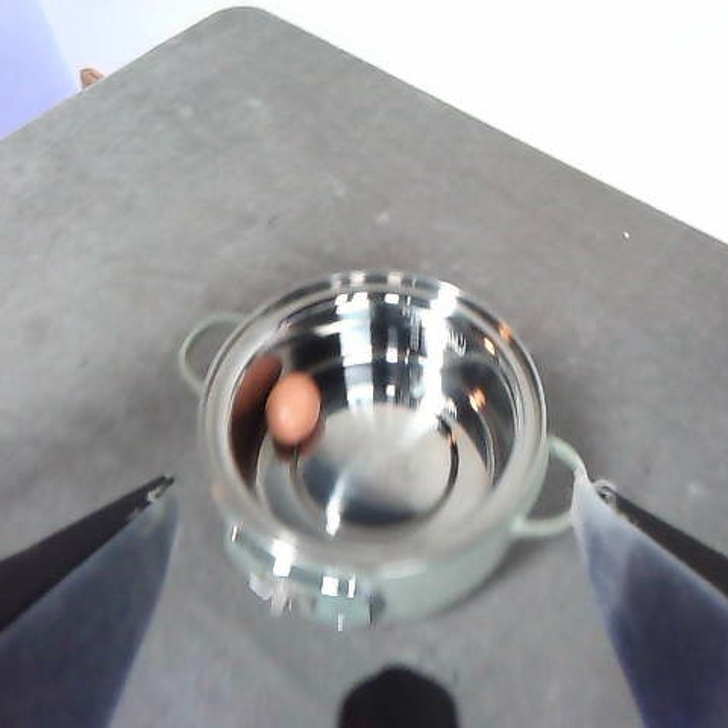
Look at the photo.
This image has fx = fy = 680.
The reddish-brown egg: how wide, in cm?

4.1 cm

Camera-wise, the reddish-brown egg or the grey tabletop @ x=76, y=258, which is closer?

the reddish-brown egg

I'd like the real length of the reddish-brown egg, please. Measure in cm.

6.2 cm

